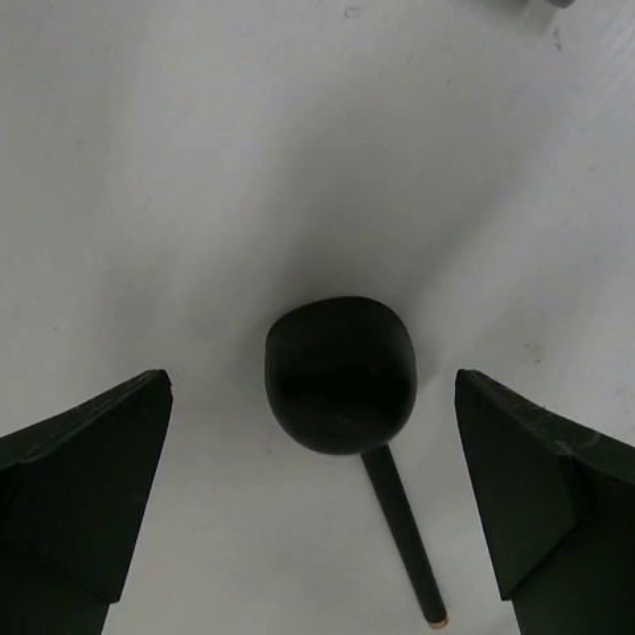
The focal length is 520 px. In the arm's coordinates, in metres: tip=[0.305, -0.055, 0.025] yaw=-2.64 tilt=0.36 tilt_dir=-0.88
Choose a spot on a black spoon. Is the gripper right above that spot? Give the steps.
Black spoon: pixel (341, 364)
Going straight down, the gripper lands at: (308, 381)
Error right in the image ≈ 0.010 m
Error up in the image ≈ 0.012 m
Image right, in the arm's axes = (cos(yaw), sin(yaw)) = (cos(-2.64), sin(-2.64)) = (-0.877, -0.481)
Image up, in the arm's axes = (-sin(yaw), cos(yaw)) = (0.481, -0.877)
Move = error right × image right + error up × image up = 0.010 × (-0.877, -0.481) + 0.012 × (0.481, -0.877) = (-0.003, -0.015) m
Target = tip + move = (0.305, -0.055) + (-0.003, -0.015) = (0.302, -0.070) m
Length of the move = √((-0.003)² + (-0.015)²) = 0.015 m
Lined up (within 0.02 m)? 0.015 < 0.02, so yes
